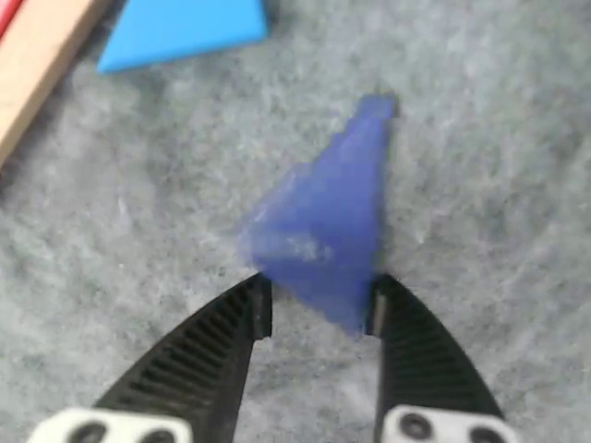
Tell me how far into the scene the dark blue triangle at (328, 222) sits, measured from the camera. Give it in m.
0.110 metres.
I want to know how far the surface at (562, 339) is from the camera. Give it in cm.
12.6 centimetres.
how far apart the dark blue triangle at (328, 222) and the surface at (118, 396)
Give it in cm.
6.1 centimetres.
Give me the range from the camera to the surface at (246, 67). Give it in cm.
9.4 centimetres.
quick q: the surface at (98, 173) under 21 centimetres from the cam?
Yes.
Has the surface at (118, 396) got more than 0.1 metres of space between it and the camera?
No.
